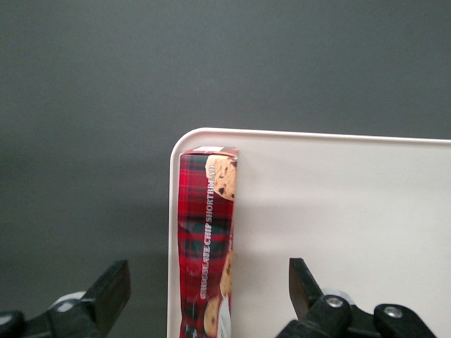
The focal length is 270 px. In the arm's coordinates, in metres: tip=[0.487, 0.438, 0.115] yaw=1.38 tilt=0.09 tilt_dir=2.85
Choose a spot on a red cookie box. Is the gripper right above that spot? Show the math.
Red cookie box: at (207, 239)
Where the gripper would land: (207, 260)
Gap right in the image: about 0.000 m
Gap up in the image: about 0.014 m
Image right, in the arm's axes = (cos(yaw), sin(yaw)) = (cos(1.38), sin(1.38)) = (0.190, 0.982)
Image up, in the arm's axes = (-sin(yaw), cos(yaw)) = (-0.982, 0.190)
Move = gap right * image right + gap up * image up = 0.000 * (0.190, 0.982) + 0.014 * (-0.982, 0.190) = (-0.014, 0.003) m
New position = tip + move = (0.487, 0.438) + (-0.014, 0.003) = (0.473, 0.441) m
Distance to move = sqrt((-0.014)^2 + 0.003^2) = 0.014 m
Lined up (within 0.02 m)? 0.014 < 0.02, so yes
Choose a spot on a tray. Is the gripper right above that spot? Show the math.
Tray: at (338, 212)
Where the gripper would land: (207, 260)
Gap right in the image: about 0.116 m
Gap up in the image: about 0.007 m
Image right, in the arm's axes = (cos(yaw), sin(yaw)) = (cos(1.38), sin(1.38)) = (0.190, 0.982)
Image up, in the arm's axes = (-sin(yaw), cos(yaw)) = (-0.982, 0.190)
Move = gap right * image right + gap up * image up = 0.116 * (0.190, 0.982) + 0.007 * (-0.982, 0.190) = (0.015, 0.115) m
New position = tip + move = (0.487, 0.438) + (0.015, 0.115) = (0.502, 0.553) m
Distance to move = sqrt(0.015^2 + 0.115^2) = 0.116 m
Lined up (within 0.02 m)? 0.116 >= 0.02, so no
